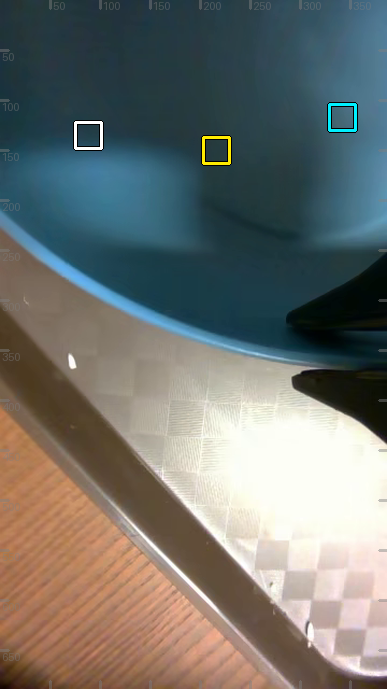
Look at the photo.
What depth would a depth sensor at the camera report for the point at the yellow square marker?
10.9 centimeters

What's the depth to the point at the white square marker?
10.1 centimeters

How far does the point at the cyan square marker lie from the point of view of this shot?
11.1 centimeters

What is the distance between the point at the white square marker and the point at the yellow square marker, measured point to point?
3.9 centimeters

